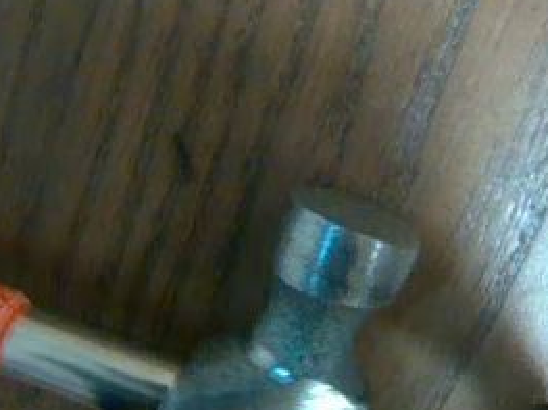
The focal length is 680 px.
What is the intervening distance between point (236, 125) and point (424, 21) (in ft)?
0.09

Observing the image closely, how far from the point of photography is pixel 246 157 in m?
0.09

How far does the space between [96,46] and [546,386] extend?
0.244 ft

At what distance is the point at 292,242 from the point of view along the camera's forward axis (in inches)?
3.14

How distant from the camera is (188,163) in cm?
8.8

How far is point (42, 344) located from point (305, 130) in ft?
0.14

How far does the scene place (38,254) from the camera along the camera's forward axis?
94 millimetres

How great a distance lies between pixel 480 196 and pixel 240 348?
3.6 centimetres

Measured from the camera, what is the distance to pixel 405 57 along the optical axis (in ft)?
0.27

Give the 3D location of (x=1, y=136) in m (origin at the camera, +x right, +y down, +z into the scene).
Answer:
(-0.035, -0.009, 0.090)

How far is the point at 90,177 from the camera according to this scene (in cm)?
9.0

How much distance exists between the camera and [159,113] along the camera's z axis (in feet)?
0.28

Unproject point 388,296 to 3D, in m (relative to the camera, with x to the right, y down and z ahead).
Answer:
(0.014, 0.011, 0.081)

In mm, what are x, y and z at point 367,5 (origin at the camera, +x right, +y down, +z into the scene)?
(11, -24, 80)

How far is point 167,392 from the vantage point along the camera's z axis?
0.09 m

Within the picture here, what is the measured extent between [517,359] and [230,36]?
0.06m

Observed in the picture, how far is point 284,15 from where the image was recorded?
8.2 cm

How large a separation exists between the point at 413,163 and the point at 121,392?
0.05 meters
